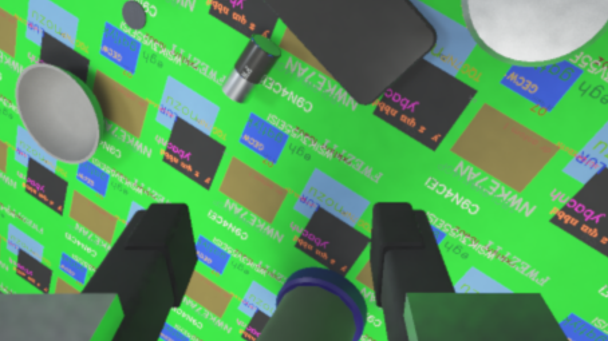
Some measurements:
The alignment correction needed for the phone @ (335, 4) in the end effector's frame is 19 mm to the right and 22 mm up.
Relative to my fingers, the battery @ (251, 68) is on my left.
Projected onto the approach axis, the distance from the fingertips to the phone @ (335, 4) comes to 237 mm.
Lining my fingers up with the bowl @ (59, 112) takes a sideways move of 259 mm to the left.
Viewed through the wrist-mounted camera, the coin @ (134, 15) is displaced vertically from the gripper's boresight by 5 mm up.
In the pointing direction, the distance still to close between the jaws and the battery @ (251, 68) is 237 mm.
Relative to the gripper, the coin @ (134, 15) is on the left.
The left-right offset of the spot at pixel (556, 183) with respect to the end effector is 178 mm to the right.
